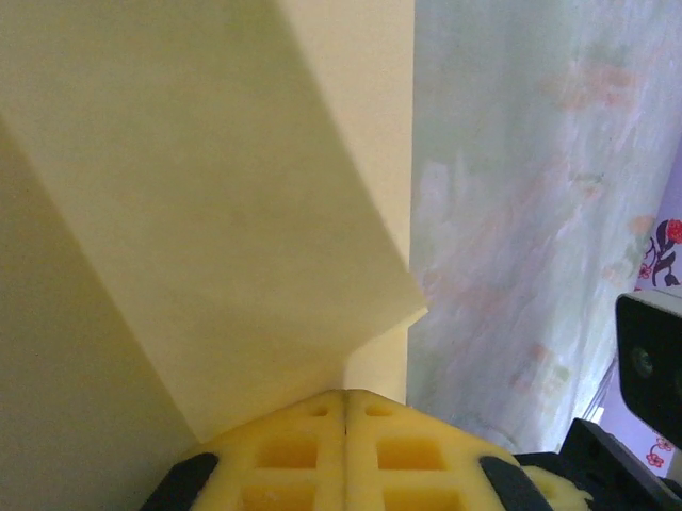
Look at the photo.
(1) What's the camera's distance to the point at (336,230)? [centimetres] Say it as you would aloud.
Solution: eight centimetres
(2) Depth estimate for the point at (172,379), please. [centimetres] Say it as you would aloud.
Solution: six centimetres
(3) camera distance: the point at (432,286) less than the point at (237,182)? Answer yes or no.
Solution: no
(4) Is the point at (502,230) set back farther from the camera than the point at (111,250)? Answer yes or no.
Solution: yes
(5) From the camera, how far is the point at (136,464)? [centimetres] Say it as you would aloud.
Solution: six centimetres
